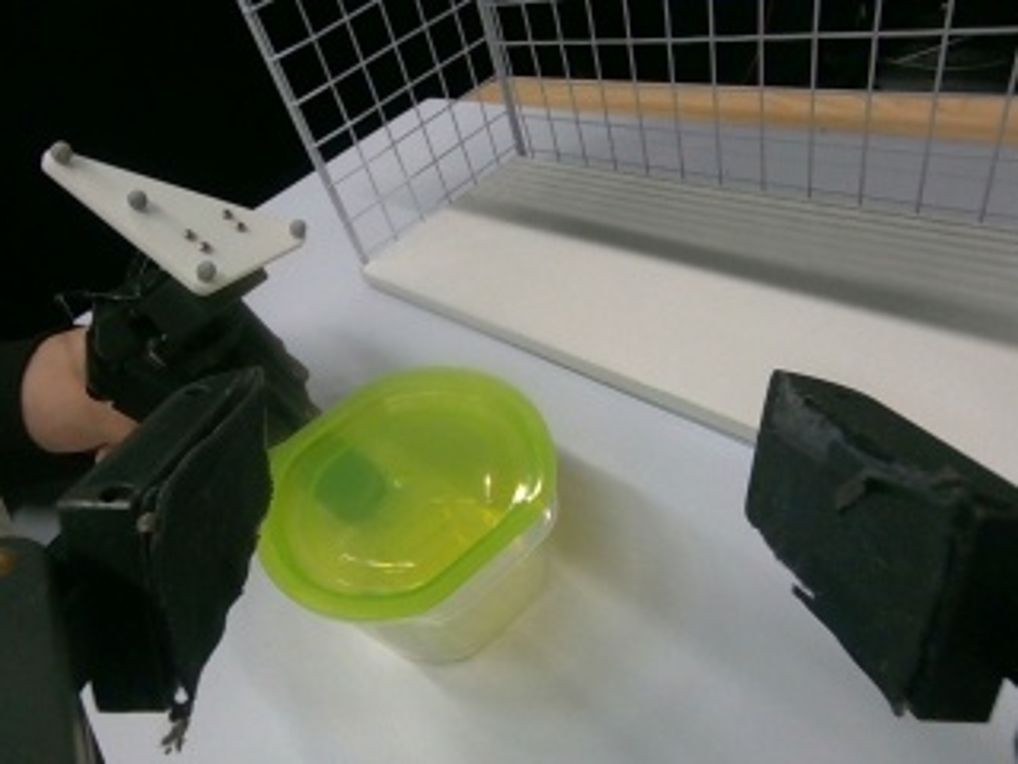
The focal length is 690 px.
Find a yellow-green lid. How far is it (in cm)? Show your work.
Location: (415, 472)
Opposite edges: (276, 584), (526, 402)
Size in pixels = sqrt((526 - 276)**2 + (584 - 402)**2) = 309 px
Actual size ~ 10.1 cm
Distance from the camera = focal length * actual size / size in pixels = 690 * 10.1 / 309 = 22.6 cm
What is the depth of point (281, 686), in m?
0.258
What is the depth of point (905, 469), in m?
0.070
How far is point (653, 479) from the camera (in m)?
0.274
